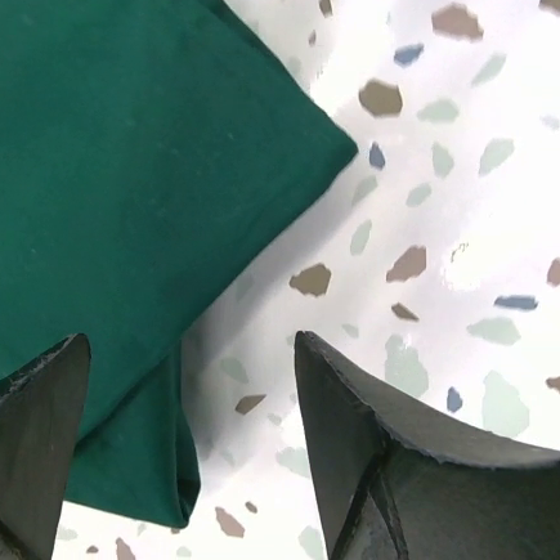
1. By how much, and which way, is the dark green cloth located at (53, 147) off to the side of the gripper?
[A] 5.3 centimeters right
[B] 5.3 centimeters left
[B] 5.3 centimeters left
2. How much farther forward along the tool axis is the dark green cloth than the fingertips?
[A] 4.5 centimeters
[B] 7.2 centimeters
[B] 7.2 centimeters
